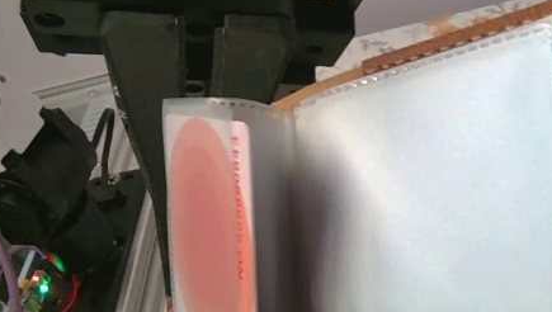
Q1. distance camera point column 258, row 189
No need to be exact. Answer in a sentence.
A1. Its depth is about 10 centimeters.

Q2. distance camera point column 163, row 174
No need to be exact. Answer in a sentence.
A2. Its depth is about 15 centimeters.

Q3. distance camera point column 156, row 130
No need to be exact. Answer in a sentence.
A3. Its depth is about 15 centimeters.

